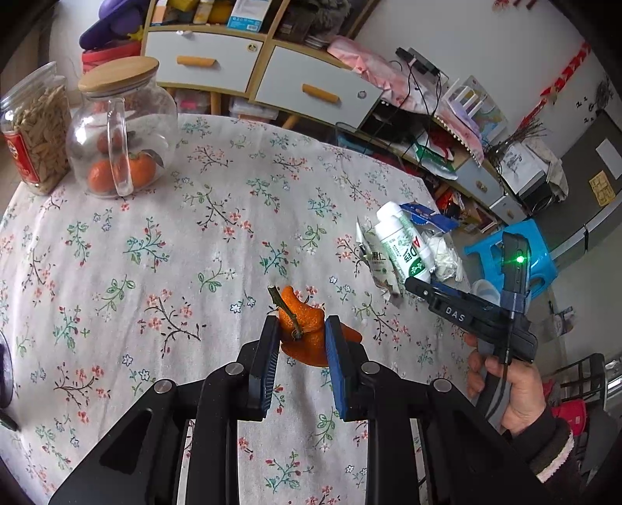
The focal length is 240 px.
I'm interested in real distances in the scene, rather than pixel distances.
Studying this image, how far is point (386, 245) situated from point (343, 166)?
0.162m

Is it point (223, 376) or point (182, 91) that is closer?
point (223, 376)

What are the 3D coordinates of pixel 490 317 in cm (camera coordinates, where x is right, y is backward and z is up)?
(16.0, -15.5, -4.8)

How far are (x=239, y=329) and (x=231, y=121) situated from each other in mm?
307

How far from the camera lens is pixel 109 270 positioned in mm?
159

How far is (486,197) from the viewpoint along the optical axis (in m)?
1.051

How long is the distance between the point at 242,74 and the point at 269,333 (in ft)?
2.479

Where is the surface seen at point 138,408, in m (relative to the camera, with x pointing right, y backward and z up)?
(-0.050, -0.049, -0.045)

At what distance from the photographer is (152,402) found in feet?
0.174

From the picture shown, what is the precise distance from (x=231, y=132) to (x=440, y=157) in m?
0.960

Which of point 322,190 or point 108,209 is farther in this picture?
point 322,190

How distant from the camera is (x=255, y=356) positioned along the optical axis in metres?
0.081

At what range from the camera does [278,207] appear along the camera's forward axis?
0.268 meters

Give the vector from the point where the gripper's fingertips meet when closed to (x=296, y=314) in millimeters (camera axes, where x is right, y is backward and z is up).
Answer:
(-4, 7, 7)

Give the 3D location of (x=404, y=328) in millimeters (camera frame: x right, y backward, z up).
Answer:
(122, -265, -82)

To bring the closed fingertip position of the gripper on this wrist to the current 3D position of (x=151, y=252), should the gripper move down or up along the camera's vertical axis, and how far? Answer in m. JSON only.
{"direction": "up", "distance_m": 0.043}

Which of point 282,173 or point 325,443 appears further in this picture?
point 282,173

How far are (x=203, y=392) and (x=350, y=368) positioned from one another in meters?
0.049

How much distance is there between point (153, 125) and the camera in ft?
0.572

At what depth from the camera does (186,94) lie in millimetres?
617

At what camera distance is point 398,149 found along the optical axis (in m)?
0.821

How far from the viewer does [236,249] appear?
8.73 inches

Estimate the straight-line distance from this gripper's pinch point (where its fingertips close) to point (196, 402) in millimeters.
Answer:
77

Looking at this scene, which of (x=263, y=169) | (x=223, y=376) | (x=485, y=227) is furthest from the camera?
(x=485, y=227)

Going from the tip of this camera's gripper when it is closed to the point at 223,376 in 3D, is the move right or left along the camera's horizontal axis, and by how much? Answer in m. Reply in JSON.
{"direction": "left", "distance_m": 0.027}

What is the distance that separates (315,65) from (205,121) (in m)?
0.467

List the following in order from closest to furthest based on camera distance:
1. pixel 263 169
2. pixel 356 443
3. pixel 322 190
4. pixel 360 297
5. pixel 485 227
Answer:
1. pixel 356 443
2. pixel 360 297
3. pixel 263 169
4. pixel 322 190
5. pixel 485 227
